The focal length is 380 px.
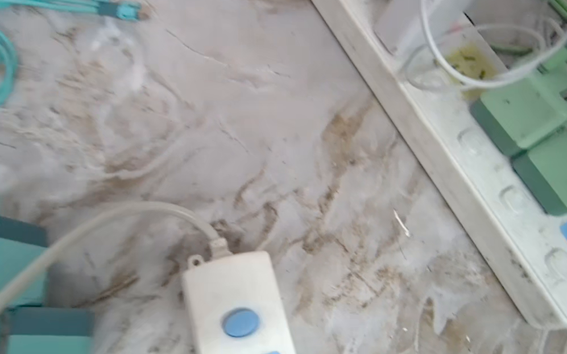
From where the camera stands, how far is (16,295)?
0.179 metres

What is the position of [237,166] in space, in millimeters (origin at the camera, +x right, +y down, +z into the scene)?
(-34, -6, 263)

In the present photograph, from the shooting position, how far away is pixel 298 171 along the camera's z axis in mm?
272

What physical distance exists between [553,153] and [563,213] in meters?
0.036

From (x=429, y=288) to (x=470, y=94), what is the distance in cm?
12.4

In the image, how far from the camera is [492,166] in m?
0.270

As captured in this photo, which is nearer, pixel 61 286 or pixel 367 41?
pixel 61 286

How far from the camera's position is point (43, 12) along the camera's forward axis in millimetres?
270

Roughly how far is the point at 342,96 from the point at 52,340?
0.244 m

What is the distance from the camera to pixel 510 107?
255 mm

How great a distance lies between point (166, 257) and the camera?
0.231 m

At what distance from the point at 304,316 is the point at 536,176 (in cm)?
15.9

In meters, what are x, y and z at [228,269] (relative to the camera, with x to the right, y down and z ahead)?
(-0.032, 0.049, 0.209)

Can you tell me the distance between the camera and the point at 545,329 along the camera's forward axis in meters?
0.273

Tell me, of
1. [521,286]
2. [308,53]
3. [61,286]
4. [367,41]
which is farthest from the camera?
[308,53]

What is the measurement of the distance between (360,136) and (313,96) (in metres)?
0.044

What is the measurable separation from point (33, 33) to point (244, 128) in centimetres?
17.2

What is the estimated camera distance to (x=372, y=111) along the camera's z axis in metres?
0.302

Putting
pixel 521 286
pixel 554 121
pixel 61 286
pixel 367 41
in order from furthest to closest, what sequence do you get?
pixel 367 41 → pixel 521 286 → pixel 554 121 → pixel 61 286

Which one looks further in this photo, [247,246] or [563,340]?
[563,340]

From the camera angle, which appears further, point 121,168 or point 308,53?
point 308,53

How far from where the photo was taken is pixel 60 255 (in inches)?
8.24

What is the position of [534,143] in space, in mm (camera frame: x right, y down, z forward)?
(142, -17, 254)
